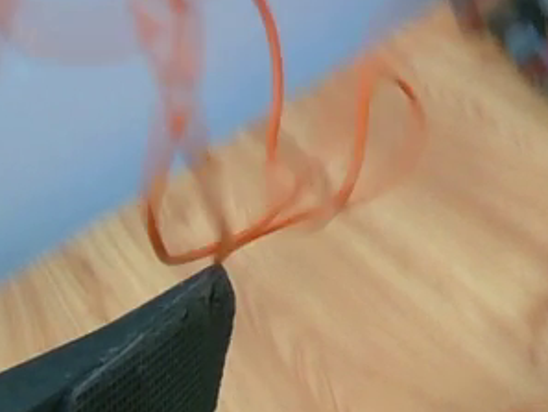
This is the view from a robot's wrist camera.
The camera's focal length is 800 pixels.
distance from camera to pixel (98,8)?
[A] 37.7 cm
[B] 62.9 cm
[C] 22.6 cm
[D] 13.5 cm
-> [B]
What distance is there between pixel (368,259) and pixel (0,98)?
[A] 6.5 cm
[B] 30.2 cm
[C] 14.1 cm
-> [B]
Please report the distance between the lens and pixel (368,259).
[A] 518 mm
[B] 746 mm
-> [A]
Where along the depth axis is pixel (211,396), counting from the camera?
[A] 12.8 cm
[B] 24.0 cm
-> [A]
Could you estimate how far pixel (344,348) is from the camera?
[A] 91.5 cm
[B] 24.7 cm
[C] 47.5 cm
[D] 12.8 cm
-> [C]
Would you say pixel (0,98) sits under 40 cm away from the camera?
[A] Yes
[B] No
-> [B]
